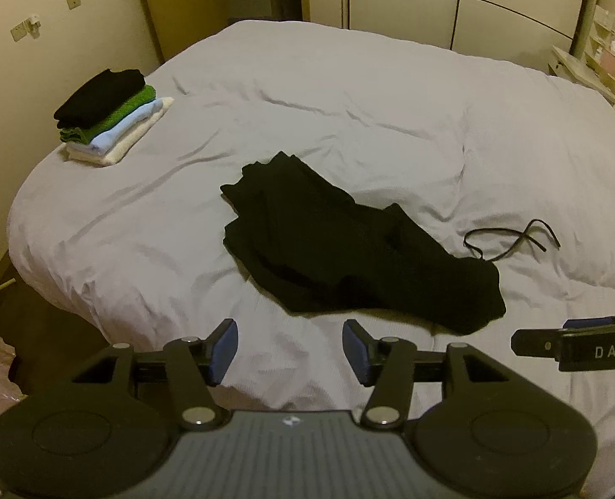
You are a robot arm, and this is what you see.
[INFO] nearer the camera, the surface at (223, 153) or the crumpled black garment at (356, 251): The crumpled black garment at (356, 251).
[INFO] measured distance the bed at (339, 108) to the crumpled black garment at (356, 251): 51.9 centimeters.
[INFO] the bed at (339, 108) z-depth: 78.6 centimeters.
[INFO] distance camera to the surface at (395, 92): 82.5 centimeters.
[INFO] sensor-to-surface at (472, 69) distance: 91.2 centimeters.
